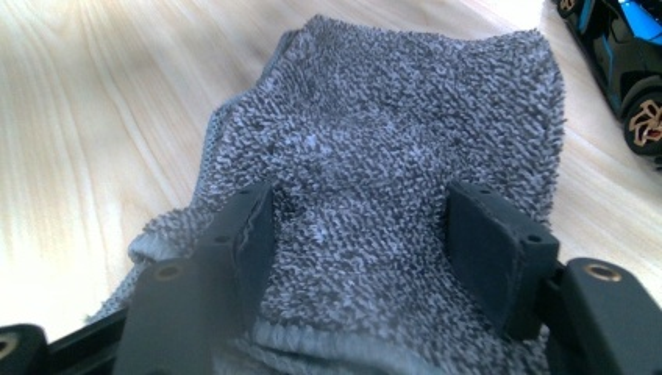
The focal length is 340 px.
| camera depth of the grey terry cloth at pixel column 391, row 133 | 99 millimetres. |
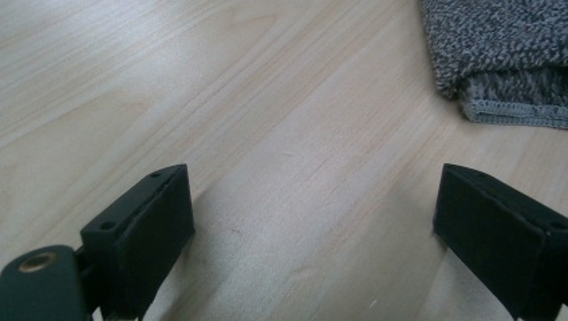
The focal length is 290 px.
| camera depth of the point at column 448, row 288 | 92 millimetres. |
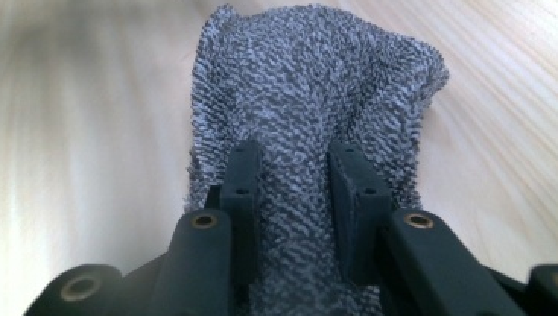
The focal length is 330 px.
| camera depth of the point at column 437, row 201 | 125 millimetres. |
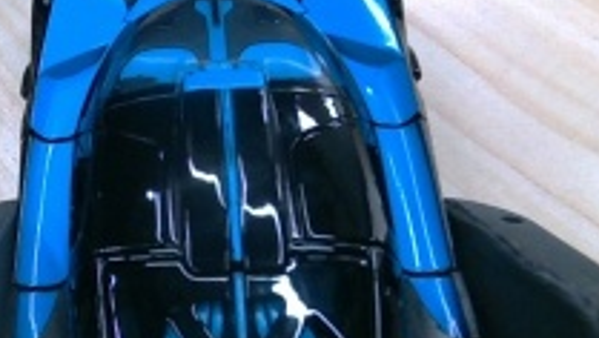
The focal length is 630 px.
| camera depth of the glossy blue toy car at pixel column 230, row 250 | 65 millimetres. |
